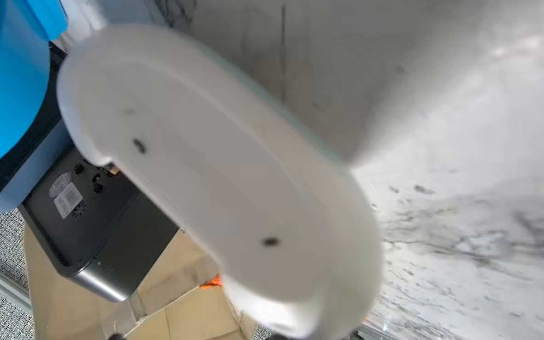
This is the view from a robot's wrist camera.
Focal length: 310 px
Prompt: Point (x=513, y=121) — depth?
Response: 0.067 meters

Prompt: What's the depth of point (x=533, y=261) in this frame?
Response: 0.102 meters

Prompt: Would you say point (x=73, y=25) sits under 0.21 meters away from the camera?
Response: Yes

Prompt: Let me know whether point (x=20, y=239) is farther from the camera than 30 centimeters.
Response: Yes

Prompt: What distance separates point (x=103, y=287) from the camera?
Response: 0.159 meters

